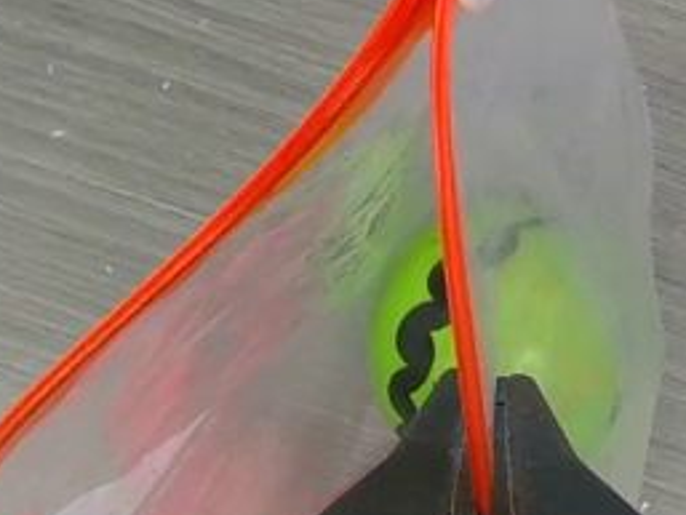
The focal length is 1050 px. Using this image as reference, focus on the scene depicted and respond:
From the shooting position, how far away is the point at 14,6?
411 millimetres

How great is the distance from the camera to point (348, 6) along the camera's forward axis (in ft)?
1.30

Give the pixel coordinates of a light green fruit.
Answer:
[543, 332]

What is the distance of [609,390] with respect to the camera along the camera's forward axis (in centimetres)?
36.3

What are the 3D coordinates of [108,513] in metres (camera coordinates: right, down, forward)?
(-0.056, 0.063, 0.266)

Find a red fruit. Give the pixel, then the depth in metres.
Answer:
(182, 420), 0.261 metres

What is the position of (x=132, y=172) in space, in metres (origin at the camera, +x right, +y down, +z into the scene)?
(-0.075, -0.031, 0.396)

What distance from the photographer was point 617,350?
367 mm

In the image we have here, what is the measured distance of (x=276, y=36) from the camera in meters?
0.40

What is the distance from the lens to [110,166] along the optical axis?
397 millimetres

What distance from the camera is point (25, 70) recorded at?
407mm

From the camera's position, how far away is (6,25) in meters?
0.41
